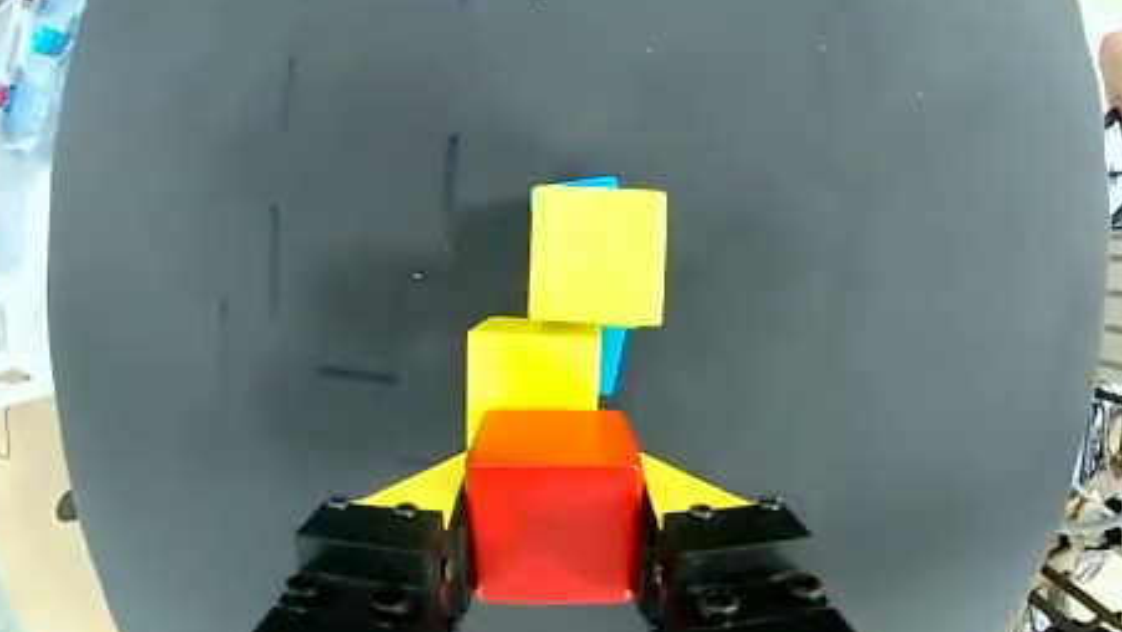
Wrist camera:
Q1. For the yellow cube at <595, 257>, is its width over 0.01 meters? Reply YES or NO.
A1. YES

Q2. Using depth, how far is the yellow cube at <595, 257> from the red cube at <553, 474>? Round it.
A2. 0.05 meters

